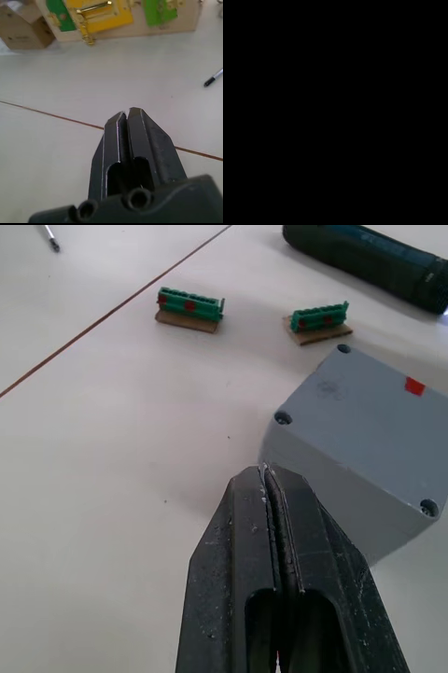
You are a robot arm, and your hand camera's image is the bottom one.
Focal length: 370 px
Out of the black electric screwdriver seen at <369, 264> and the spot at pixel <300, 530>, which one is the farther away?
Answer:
the black electric screwdriver seen at <369, 264>
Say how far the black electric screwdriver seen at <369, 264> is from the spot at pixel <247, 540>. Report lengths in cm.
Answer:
31.8 centimeters
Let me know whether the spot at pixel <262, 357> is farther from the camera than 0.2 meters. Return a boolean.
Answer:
true
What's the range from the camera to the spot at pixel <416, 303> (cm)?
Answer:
30.7 centimeters
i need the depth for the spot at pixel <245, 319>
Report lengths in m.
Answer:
0.284 meters
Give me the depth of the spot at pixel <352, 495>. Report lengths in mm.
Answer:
146 millimeters
